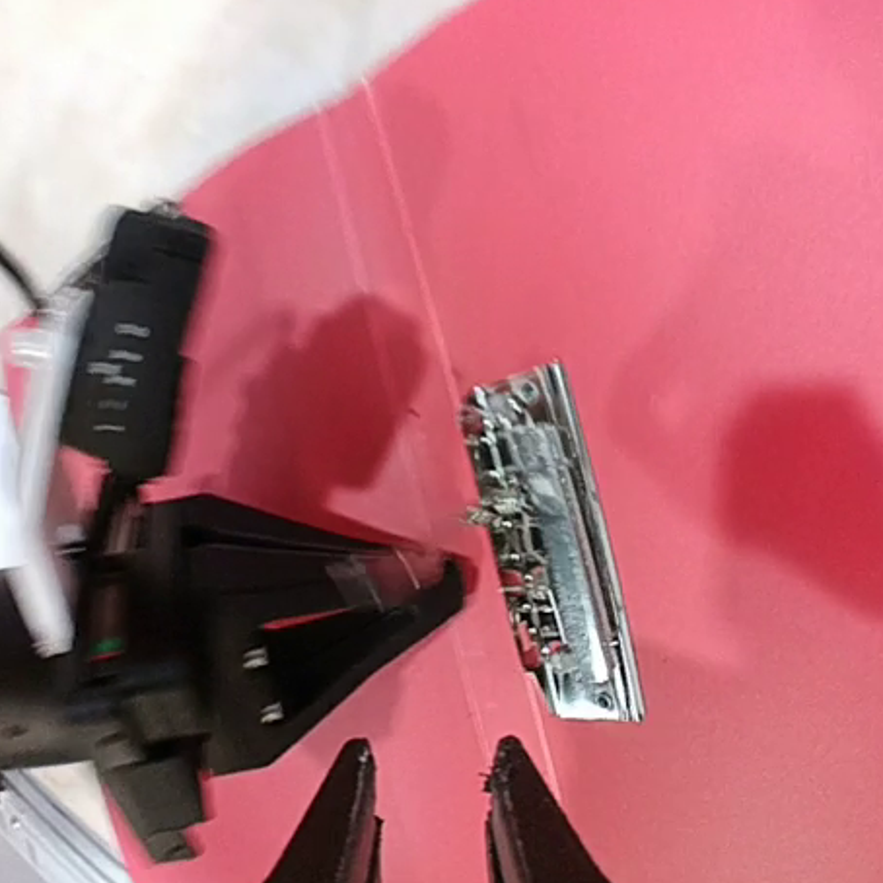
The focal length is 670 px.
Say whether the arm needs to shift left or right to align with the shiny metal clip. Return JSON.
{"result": "right"}
